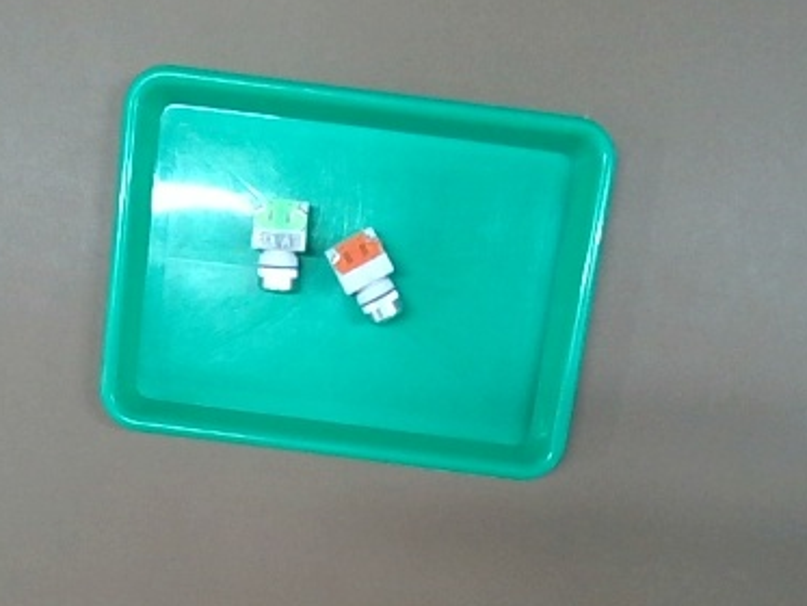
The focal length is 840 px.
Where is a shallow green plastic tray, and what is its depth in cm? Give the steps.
Position in the image: (485, 200)
Endpoints: (115, 244), (590, 302)
Size in pixels = √((590 − 115)² + (302 − 244)²) = 479 px
Actual size ≈ 33.6 cm
Depth = focal length × actual size / size in pixels = 840 × 33.6 / 479 = 58.9 cm
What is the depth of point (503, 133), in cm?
57.7
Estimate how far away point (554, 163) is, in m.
0.591
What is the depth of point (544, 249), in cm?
60.3
